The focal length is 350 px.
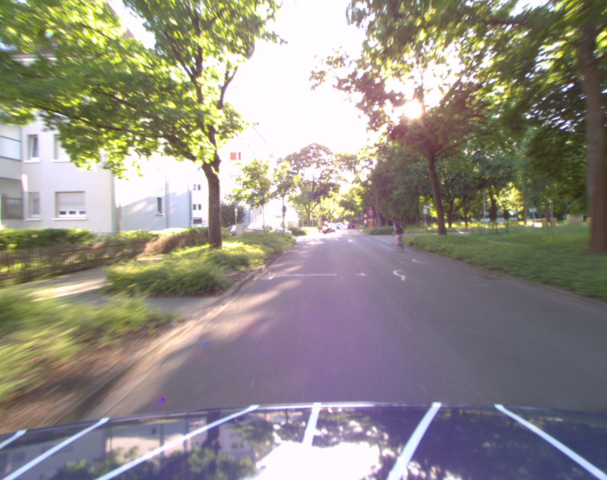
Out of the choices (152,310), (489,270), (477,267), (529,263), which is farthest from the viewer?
(477,267)

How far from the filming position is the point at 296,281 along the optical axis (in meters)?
10.4

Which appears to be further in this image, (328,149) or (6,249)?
(328,149)

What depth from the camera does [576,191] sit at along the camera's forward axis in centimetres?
1488

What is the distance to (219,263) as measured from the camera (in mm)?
11317

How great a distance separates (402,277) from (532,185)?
17.9m

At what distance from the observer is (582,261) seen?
8.38m

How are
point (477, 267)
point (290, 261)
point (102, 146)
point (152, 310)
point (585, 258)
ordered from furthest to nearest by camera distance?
1. point (290, 261)
2. point (102, 146)
3. point (477, 267)
4. point (585, 258)
5. point (152, 310)

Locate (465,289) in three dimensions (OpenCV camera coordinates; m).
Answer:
(4.13, 1.24, 8.88)

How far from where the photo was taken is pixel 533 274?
27.8ft

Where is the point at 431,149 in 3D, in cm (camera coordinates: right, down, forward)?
(629, -443, 1697)

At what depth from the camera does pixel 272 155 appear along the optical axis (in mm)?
22047

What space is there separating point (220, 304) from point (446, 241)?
12732mm

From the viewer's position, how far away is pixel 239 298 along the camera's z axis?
8.36m

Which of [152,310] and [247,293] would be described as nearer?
[152,310]

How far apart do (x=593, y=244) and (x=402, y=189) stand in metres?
36.9

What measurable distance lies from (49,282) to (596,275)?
13.2 metres

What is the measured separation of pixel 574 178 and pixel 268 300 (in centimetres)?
1413

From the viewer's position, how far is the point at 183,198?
1078 inches

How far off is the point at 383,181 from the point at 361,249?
26.9 metres

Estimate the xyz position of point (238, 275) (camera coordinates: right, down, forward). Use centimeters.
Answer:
(-199, 107, 1104)

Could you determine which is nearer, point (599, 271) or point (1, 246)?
point (599, 271)

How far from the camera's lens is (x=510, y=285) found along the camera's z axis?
9113 millimetres
